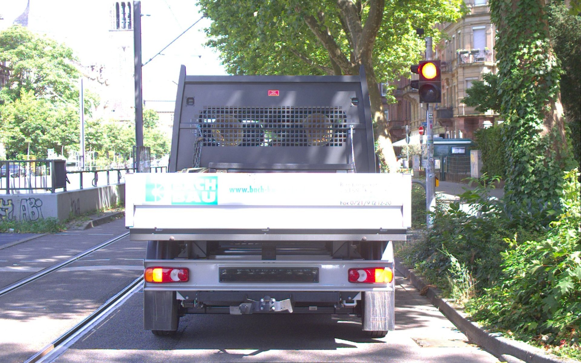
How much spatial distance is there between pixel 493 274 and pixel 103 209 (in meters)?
17.3

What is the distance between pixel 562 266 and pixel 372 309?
1511 millimetres

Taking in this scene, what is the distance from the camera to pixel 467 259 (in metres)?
11.6

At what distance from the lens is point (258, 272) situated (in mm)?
7947

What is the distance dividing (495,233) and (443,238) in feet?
5.47

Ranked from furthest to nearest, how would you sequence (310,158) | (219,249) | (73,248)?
(73,248) → (310,158) → (219,249)

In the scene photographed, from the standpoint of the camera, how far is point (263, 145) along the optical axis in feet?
32.5

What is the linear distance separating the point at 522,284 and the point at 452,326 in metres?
1.41

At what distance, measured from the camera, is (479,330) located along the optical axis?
8791mm

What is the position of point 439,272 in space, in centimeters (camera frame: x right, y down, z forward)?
(168, 105, 1155)

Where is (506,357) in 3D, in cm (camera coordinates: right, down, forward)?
(164, 134, 779)

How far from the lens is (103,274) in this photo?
13478 mm

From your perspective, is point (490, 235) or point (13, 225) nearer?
point (490, 235)

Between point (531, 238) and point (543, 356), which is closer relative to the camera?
point (543, 356)

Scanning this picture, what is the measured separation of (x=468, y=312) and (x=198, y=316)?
2668 mm

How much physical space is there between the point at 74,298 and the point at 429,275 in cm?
414

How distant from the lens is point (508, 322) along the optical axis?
8543 millimetres

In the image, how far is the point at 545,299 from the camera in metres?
8.06

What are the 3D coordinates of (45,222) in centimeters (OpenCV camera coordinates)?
(-508, 93, 2167)

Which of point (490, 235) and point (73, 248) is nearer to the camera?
point (490, 235)

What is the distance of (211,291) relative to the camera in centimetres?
798

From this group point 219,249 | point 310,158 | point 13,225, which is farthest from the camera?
point 13,225

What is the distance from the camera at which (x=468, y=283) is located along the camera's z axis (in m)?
11.2
